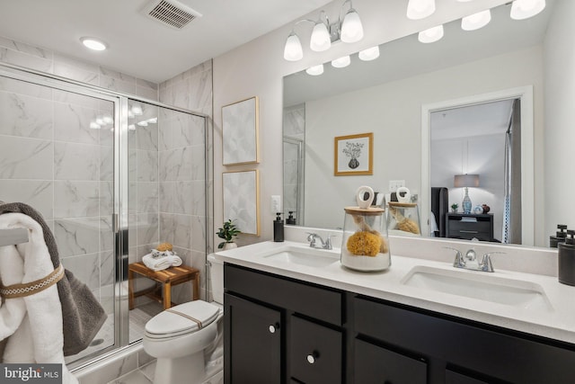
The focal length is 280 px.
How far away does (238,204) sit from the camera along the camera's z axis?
2.17 m

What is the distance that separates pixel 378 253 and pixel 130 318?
71.9 inches

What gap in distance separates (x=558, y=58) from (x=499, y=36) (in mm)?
244

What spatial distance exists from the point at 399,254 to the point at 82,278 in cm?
193

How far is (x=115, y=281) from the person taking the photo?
6.43ft

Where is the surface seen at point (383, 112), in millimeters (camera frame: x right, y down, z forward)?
(511, -422, 1521)

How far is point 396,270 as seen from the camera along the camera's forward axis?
3.92 feet

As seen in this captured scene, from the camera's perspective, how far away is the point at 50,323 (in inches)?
23.2

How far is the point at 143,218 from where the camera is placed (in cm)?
215

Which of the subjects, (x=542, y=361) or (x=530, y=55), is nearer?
(x=542, y=361)

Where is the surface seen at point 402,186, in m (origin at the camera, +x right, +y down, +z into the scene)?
(0.58, -0.03, 1.45)

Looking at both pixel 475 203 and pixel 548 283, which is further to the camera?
pixel 475 203

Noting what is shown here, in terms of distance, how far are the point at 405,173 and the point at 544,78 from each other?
63cm

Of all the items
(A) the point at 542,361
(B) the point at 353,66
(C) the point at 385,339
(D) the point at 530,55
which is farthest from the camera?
(B) the point at 353,66

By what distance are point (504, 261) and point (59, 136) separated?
2.58m

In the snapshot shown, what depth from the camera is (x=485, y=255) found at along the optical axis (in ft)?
3.80

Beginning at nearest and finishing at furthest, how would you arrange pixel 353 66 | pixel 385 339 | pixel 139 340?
pixel 385 339 → pixel 353 66 → pixel 139 340

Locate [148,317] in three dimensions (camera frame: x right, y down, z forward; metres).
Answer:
(-1.01, 0.91, 2.07)

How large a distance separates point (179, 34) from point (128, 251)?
1587mm

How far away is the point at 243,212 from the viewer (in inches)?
84.1

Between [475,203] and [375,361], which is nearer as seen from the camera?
[375,361]

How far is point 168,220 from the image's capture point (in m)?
2.32

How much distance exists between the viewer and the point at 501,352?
0.77m
